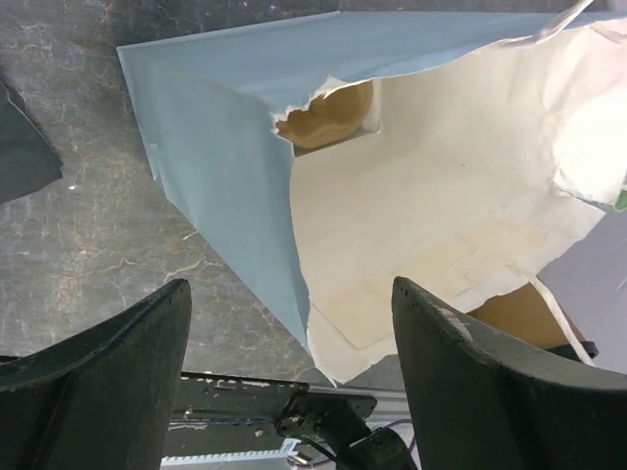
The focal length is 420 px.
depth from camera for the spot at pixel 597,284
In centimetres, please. approximately 74.1 cm
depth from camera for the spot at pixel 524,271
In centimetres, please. approximately 25.3 cm
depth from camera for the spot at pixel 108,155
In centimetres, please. approximately 33.5 cm
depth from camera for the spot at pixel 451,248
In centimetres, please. approximately 27.5 cm
